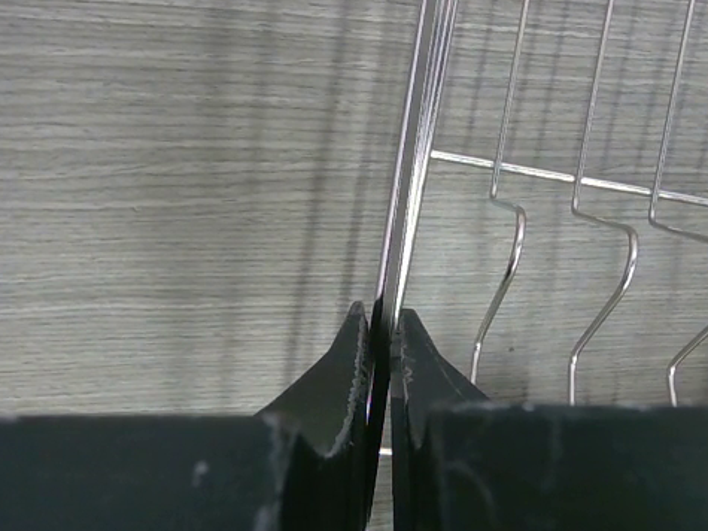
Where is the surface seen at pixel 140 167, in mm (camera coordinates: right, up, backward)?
(-73, 34, -207)

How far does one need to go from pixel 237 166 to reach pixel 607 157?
14.5cm

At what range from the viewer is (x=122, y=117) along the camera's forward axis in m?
0.20

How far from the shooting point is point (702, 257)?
0.801 feet

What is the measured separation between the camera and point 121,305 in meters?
0.21

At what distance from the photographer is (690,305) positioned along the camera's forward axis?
24.8 centimetres

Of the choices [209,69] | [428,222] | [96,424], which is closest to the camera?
[96,424]

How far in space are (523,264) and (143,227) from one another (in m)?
0.14

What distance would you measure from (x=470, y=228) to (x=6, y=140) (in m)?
0.17

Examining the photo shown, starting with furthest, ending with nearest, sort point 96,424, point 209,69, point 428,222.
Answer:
point 428,222 > point 209,69 > point 96,424

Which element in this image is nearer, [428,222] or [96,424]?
[96,424]

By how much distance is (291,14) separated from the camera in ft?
0.67

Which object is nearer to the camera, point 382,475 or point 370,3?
point 370,3

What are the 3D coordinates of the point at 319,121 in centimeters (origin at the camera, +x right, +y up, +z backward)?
(-1.2, 5.2, -21.2)

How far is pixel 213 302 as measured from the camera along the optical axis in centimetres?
21.9

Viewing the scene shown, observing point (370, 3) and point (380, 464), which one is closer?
point (370, 3)

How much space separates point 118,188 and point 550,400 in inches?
7.48

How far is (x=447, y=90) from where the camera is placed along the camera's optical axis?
216 millimetres

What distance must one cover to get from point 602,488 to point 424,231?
19.6 cm

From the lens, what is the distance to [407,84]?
213 millimetres

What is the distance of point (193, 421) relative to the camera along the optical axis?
35 mm

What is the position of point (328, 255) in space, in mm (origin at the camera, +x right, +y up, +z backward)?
(-9, 4, -221)

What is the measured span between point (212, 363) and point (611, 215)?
170 mm
